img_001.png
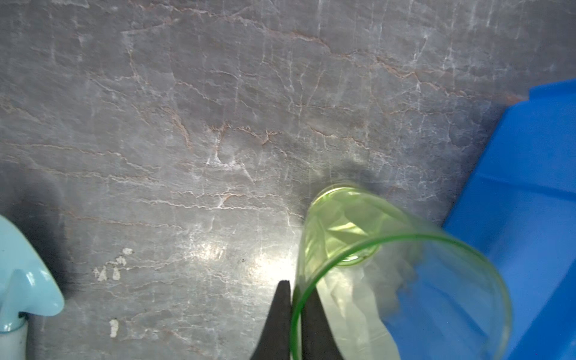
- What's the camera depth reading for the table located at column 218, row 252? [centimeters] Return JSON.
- {"result_cm": 16.5}
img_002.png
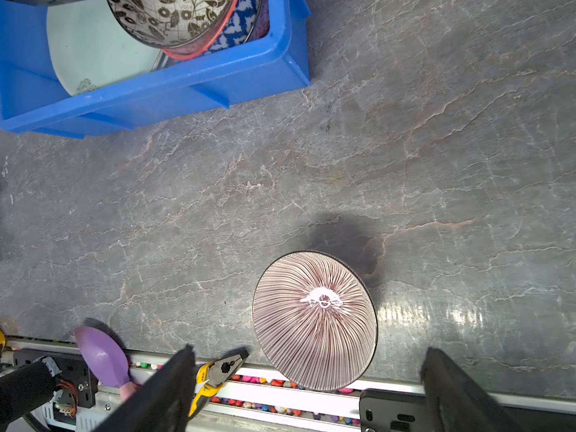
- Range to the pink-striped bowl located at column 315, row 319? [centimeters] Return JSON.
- {"result_cm": 27.3}
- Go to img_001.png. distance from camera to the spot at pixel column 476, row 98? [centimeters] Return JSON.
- {"result_cm": 16.0}
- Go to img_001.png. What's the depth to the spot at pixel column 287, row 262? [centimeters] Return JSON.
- {"result_cm": 17.3}
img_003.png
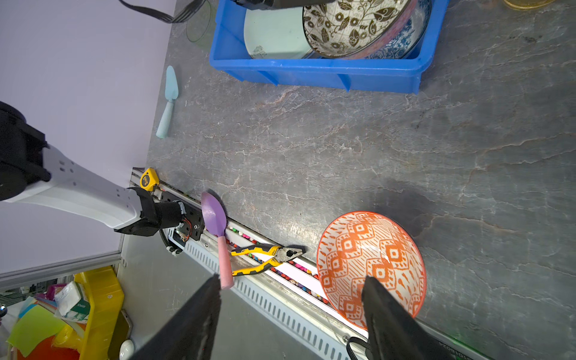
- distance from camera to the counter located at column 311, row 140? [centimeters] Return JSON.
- {"result_cm": 37.4}
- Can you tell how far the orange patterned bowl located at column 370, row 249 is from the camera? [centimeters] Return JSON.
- {"result_cm": 26.9}
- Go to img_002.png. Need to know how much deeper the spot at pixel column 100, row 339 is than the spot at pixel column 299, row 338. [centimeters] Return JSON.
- {"result_cm": 15.0}
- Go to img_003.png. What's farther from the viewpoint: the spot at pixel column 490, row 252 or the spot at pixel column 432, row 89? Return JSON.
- {"result": "spot at pixel column 432, row 89"}
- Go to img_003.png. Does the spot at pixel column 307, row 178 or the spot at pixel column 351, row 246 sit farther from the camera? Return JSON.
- {"result": "spot at pixel column 307, row 178"}
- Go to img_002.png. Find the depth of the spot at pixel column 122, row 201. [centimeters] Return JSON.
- {"result_cm": 40.2}
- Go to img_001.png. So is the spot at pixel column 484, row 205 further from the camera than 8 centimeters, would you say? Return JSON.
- {"result": true}
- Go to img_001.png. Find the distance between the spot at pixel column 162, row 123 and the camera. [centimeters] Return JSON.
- {"result_cm": 14.1}
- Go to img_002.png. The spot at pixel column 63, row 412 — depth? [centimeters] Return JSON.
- {"result_cm": 45.3}
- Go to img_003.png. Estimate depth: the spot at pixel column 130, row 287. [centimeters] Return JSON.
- {"result_cm": 66.1}
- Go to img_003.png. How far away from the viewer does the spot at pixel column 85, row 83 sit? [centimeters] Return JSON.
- {"result_cm": 55.9}
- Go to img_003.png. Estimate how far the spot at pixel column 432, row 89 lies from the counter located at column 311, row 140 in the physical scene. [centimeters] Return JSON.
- {"result_cm": 19.2}
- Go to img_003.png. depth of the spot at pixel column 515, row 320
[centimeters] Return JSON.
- {"result_cm": 23.0}
